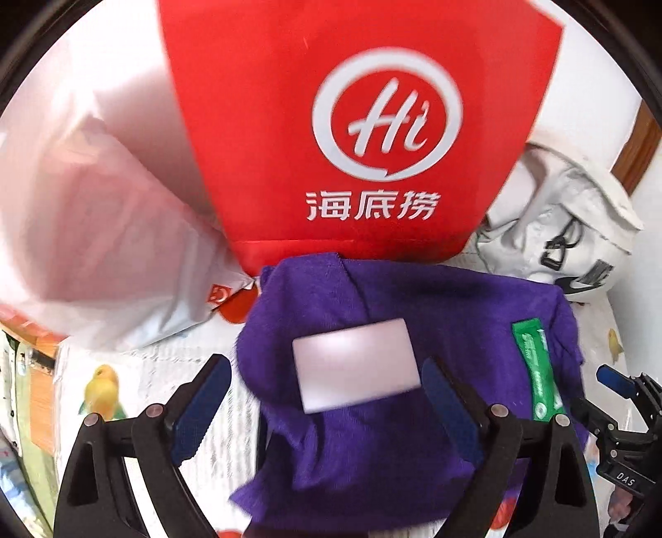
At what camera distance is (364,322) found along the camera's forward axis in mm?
210

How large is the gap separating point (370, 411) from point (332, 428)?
1.28 inches

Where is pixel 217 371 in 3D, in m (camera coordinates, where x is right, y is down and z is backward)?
(-0.045, 0.034, -0.093)

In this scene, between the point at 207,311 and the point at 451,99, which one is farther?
the point at 207,311

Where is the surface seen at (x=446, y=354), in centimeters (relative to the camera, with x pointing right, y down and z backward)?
(10.8, 6.0, -20.7)

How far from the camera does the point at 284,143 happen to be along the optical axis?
122 millimetres

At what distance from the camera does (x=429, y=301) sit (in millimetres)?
224

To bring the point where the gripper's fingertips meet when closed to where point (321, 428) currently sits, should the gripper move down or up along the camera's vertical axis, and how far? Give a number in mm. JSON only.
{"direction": "down", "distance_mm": 71}

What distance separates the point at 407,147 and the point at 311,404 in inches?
6.67

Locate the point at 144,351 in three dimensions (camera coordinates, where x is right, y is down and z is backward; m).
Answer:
(-0.177, 0.062, -0.195)

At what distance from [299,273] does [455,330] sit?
0.505 feet

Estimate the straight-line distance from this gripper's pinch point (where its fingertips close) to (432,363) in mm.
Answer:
55

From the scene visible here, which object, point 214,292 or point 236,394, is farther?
point 214,292

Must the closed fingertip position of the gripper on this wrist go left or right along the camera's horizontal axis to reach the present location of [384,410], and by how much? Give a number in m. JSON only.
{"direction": "right", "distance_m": 0.046}

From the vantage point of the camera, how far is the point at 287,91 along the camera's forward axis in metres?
0.094

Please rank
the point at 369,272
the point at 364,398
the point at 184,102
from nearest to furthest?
1. the point at 184,102
2. the point at 364,398
3. the point at 369,272

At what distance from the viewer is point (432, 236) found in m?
0.206

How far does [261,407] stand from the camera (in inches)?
5.86

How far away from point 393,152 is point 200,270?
0.172 metres

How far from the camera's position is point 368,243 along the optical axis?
207 millimetres

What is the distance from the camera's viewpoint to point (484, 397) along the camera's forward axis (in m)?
0.187

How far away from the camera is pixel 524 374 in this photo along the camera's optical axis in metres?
0.196

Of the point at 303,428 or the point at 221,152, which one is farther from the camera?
the point at 303,428

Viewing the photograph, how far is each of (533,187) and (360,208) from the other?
0.173 meters

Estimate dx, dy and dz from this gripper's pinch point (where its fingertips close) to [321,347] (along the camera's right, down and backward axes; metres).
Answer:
(-0.004, 0.005, -0.036)

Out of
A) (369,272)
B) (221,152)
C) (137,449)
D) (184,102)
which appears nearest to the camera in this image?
(137,449)

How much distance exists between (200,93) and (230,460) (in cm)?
24.7
